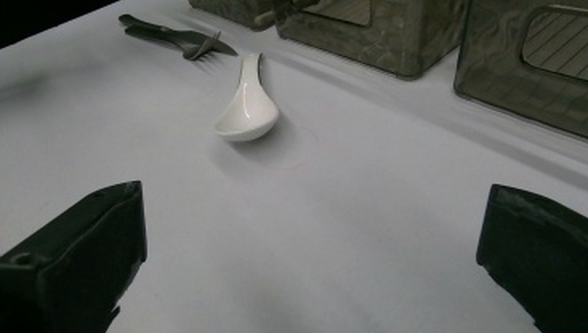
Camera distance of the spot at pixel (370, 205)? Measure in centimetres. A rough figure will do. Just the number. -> 18
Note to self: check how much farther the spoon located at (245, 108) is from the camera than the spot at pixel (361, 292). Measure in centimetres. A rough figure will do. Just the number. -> 9
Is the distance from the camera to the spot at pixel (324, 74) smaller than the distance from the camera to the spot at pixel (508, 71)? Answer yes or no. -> no
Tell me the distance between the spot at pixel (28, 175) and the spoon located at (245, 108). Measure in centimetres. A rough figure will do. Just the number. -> 17
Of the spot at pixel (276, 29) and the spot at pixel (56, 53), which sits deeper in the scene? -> spot at pixel (56, 53)
